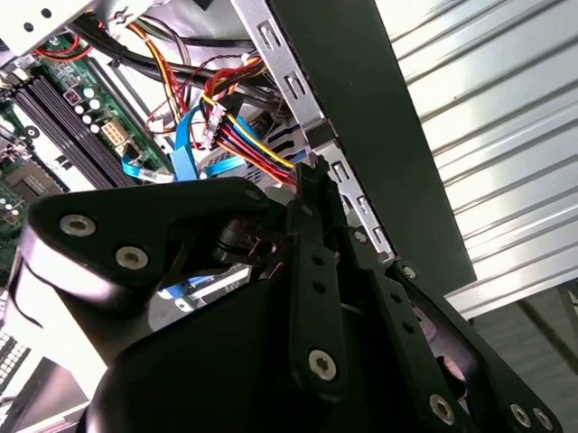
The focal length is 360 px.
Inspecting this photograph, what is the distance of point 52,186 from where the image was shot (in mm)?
333

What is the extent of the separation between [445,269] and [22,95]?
1.116ft

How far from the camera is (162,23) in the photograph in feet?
0.857

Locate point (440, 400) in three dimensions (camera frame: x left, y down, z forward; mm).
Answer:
(-29, 36, 68)

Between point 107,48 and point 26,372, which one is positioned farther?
point 26,372

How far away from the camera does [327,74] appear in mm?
148

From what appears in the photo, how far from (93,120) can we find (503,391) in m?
0.329

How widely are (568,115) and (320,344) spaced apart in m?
0.399

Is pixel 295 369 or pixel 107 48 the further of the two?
pixel 107 48

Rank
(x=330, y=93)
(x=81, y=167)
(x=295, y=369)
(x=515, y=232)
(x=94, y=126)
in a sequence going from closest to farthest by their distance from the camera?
1. (x=295, y=369)
2. (x=330, y=93)
3. (x=94, y=126)
4. (x=81, y=167)
5. (x=515, y=232)

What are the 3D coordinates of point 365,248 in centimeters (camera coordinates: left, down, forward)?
(-2.6, 1.1, 12.0)

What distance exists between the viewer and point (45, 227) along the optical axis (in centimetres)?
6.6

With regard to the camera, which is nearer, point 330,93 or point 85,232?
point 85,232

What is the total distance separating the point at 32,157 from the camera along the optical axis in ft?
1.049

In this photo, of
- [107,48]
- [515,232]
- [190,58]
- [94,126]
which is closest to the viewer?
[107,48]

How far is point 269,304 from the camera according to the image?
0.082 metres

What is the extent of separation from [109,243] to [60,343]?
0.073ft

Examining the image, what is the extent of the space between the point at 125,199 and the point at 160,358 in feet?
0.130

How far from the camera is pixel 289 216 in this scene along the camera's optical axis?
0.114 meters

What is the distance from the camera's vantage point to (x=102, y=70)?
0.293 meters

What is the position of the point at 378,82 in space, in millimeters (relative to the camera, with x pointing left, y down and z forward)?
(-38, -56, 150)

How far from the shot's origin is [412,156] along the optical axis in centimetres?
16.8

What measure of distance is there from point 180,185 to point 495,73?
33.1cm
